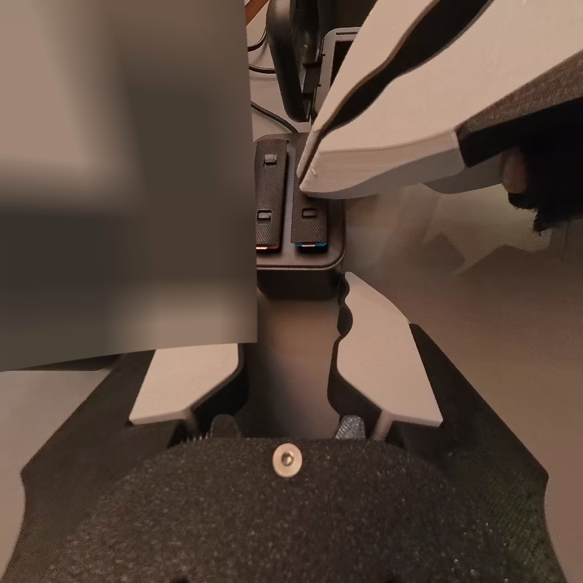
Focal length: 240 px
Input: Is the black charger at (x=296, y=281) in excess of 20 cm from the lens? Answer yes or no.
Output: no
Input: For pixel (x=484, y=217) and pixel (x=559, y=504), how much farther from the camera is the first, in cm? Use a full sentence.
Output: Behind pixel (x=559, y=504), at a greater camera distance, sits pixel (x=484, y=217), by 4.6 cm.
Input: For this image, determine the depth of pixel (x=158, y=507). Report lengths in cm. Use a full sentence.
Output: Pixel (x=158, y=507) sits 4.3 cm from the camera.
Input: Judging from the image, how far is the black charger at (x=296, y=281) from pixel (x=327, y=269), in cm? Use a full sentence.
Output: The actual distance between the black charger at (x=296, y=281) and pixel (x=327, y=269) is close to 1.8 cm.
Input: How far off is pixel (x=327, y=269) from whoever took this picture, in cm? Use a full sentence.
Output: The camera is separated from pixel (x=327, y=269) by 10.0 cm.
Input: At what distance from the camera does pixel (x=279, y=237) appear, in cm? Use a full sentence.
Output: The distance between the lens and pixel (x=279, y=237) is 10.2 cm.
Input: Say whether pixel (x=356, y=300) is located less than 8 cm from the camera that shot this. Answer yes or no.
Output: no
